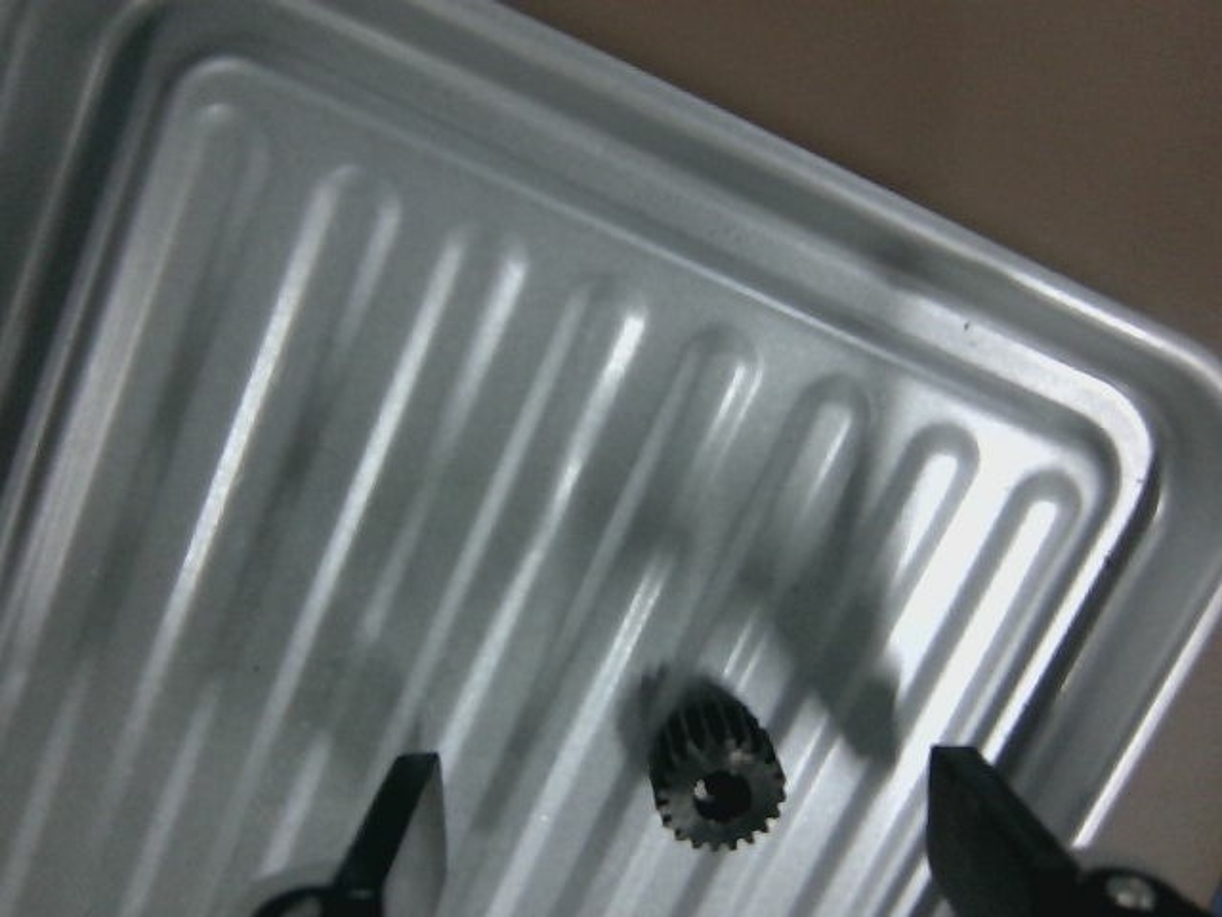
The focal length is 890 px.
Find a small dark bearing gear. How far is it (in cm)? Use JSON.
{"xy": [715, 768], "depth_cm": 14.3}
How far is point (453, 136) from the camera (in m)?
0.13
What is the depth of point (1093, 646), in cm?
15.6
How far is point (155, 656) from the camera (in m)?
0.15
